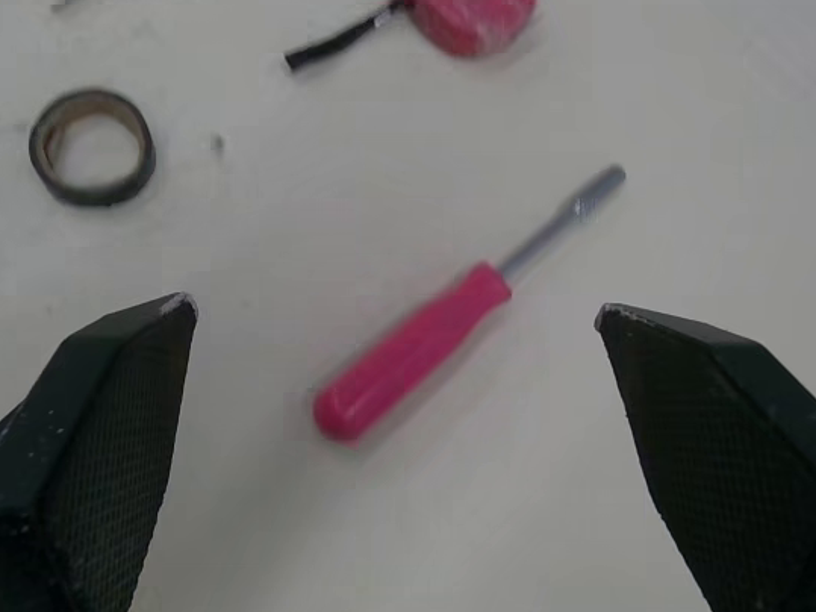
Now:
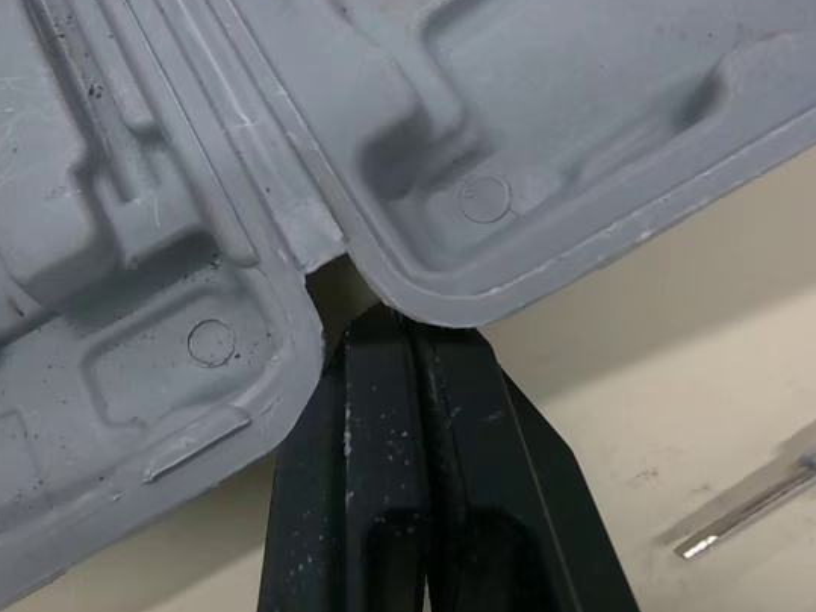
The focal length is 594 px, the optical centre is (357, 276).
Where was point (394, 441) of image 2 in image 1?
out of view
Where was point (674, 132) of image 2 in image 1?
out of view
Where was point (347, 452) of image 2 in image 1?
on the gripper
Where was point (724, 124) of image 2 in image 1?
out of view
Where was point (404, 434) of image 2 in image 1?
out of view
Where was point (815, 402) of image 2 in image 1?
out of view
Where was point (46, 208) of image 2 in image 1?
out of view
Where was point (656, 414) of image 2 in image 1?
out of view
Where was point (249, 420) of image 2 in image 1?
out of view
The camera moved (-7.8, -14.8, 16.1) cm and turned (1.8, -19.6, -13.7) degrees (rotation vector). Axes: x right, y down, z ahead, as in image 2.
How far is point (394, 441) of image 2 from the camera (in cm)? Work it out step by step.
Same point in image 1: out of view, so can't triangulate
Depth ~ 6.3 cm
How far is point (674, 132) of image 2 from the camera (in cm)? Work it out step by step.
Same point in image 1: out of view, so can't triangulate
Depth ~ 8.8 cm
